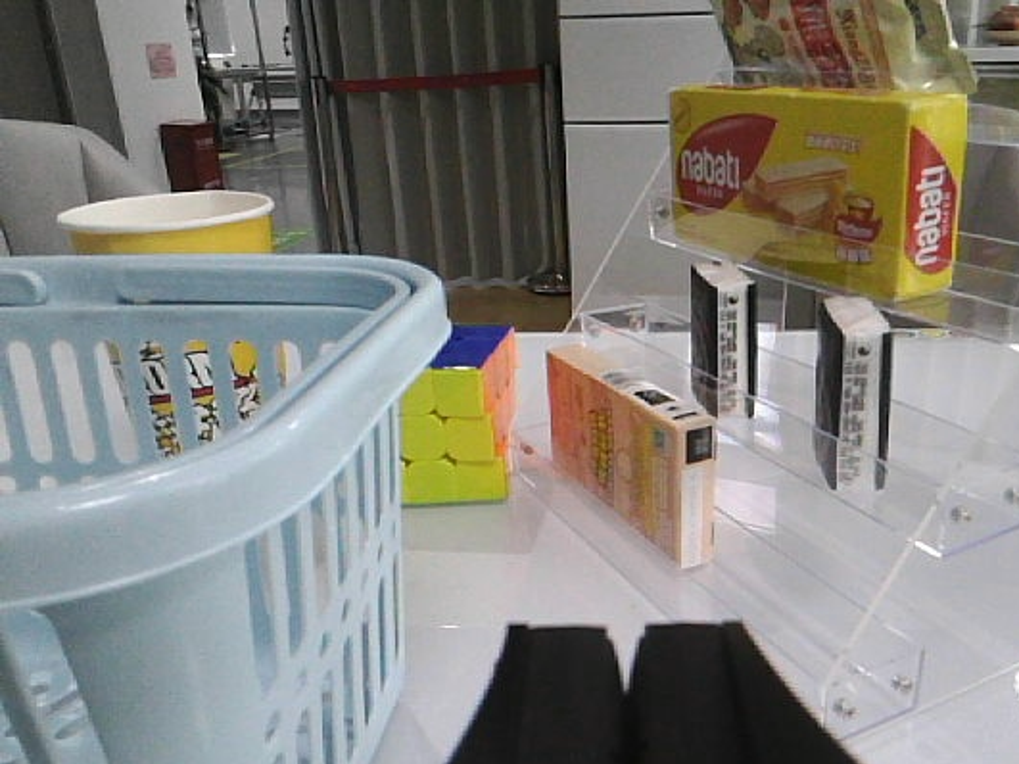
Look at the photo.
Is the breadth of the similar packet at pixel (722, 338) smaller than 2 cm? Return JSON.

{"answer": false}

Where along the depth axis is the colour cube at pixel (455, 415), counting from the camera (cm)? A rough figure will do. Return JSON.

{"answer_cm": 56}

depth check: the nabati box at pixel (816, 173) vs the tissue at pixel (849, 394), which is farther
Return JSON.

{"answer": "nabati box"}

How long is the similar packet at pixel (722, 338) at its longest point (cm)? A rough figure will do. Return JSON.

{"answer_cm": 8}

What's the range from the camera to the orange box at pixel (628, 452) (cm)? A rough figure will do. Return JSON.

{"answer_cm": 52}

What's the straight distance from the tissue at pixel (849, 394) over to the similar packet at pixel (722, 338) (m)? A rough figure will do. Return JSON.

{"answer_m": 0.10}

